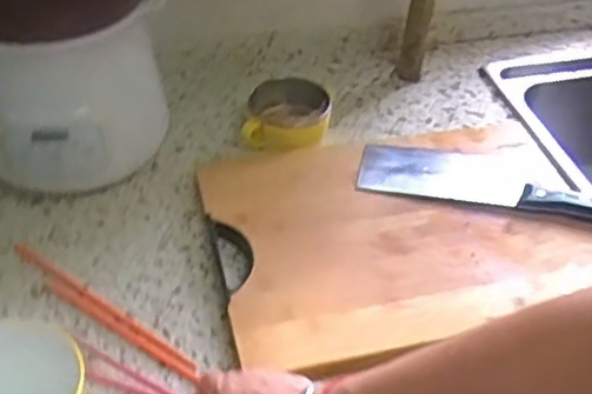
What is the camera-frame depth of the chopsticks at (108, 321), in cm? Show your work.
Opposite edges: (14, 249), (200, 378)
Real size parallel to the image plane ≈ 21.1 cm
Apparent size = √((200 - 14)² + (378 - 249)²) = 226 px
Focal length ≈ 720 px
Depth = focal length · real size / apparent size = 720 · 21.1 / 226 = 67.2 cm
